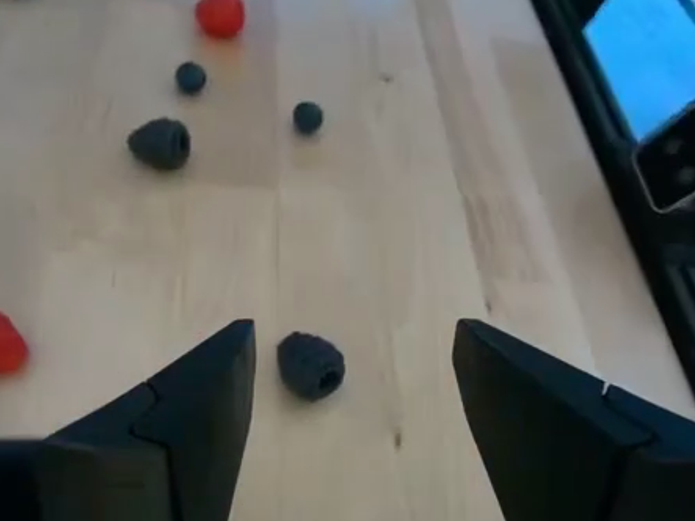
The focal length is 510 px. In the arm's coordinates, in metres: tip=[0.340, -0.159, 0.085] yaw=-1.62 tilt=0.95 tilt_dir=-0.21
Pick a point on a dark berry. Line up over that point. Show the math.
Dark berry: pixel (312, 363)
Going straight down, the gripper lands at: (278, 438)
Error right in the picture: about 0.009 m
Error up in the picture: about 0.022 m
Picture right, in the arm's axes = (cos(yaw), sin(yaw)) = (cos(-1.62), sin(-1.62)) = (-0.049, -0.999)
Picture up, in the arm's axes = (-sin(yaw), cos(yaw)) = (0.999, -0.049)
Move = error right * picture right + error up * picture up = 0.009 * (-0.049, -0.999) + 0.022 * (0.999, -0.049) = (0.022, -0.010) m
New position = tip + move = (0.340, -0.159) + (0.022, -0.010) = (0.362, -0.169) m
Length of the move = sqrt(0.022^2 + (-0.010)^2) = 0.024 m
Already lined up (within 0.02 m)? 0.024 >= 0.02, so no
